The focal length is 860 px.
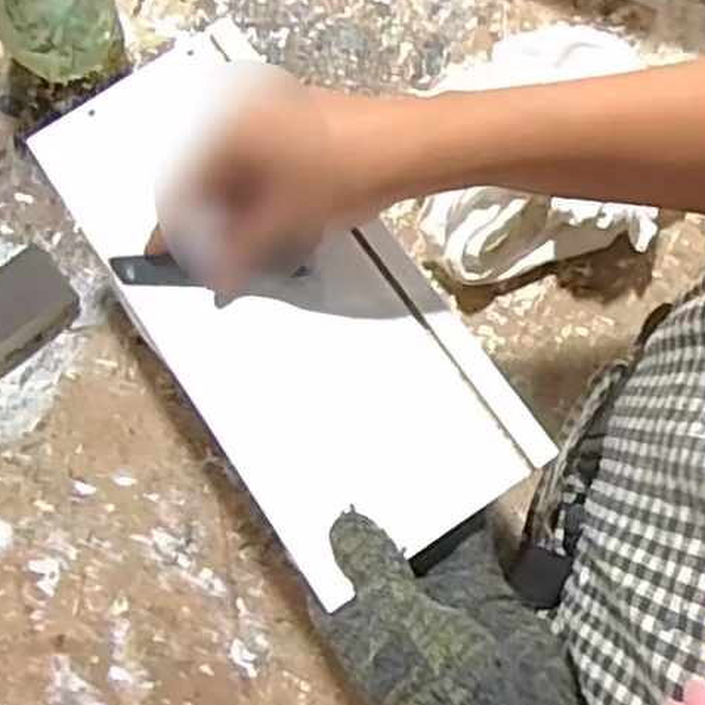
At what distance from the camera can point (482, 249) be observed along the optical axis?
0.506 meters

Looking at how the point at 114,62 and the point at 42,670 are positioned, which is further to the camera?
the point at 114,62

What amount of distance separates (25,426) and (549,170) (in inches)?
13.91

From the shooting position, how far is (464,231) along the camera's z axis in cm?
51.1

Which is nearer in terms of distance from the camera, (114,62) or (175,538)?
(175,538)

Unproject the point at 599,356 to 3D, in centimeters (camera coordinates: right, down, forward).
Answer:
(14.9, 0.3, 52.7)

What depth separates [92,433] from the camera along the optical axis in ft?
1.746

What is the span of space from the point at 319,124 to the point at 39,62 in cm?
29.1

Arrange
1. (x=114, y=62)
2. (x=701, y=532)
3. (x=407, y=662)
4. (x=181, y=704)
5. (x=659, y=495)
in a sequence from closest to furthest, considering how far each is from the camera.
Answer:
(x=701, y=532) → (x=659, y=495) → (x=407, y=662) → (x=181, y=704) → (x=114, y=62)

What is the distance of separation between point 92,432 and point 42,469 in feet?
0.123

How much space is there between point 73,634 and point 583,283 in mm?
372

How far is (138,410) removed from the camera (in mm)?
534

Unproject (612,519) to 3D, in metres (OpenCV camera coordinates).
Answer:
(0.100, 0.064, 0.334)

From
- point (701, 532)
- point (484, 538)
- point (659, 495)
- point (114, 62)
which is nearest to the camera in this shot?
point (701, 532)

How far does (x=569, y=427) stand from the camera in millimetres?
467

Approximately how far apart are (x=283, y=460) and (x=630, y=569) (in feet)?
0.559

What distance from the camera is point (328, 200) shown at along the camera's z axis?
0.370m

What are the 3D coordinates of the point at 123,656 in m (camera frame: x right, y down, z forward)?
(-0.133, 0.177, 0.498)

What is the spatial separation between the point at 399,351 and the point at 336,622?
0.429ft

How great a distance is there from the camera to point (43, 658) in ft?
1.636

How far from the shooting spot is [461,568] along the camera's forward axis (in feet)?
1.319

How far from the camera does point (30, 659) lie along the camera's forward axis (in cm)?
49.9
